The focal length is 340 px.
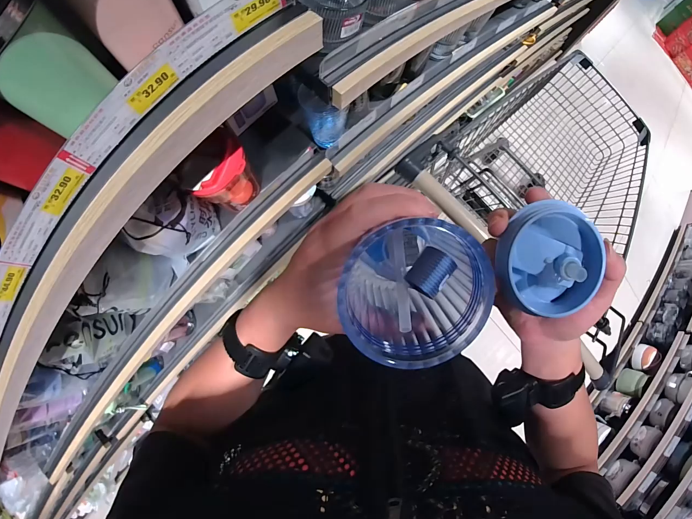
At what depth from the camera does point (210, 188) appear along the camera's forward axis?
1.166 ft

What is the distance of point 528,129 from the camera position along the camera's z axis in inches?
38.26

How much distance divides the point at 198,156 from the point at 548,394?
1.490 feet

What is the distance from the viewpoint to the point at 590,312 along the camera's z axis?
0.217 metres

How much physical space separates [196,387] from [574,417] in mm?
399

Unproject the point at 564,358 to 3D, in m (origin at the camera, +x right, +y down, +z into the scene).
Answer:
(0.208, 0.093, 0.262)

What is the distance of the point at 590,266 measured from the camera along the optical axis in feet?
0.652

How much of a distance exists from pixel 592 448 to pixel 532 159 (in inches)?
37.83

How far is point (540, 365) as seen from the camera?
0.278 m

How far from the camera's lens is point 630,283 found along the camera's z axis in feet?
4.461

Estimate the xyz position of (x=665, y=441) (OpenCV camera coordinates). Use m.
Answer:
(1.219, 0.686, 0.684)

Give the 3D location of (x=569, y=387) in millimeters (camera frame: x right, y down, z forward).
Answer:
(224, 128, 266)

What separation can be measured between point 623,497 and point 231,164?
1.553 metres

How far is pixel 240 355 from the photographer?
280 millimetres

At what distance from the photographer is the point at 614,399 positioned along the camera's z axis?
1108 mm

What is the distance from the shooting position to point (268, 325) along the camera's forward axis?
0.892 ft

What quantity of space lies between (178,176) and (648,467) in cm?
162.0
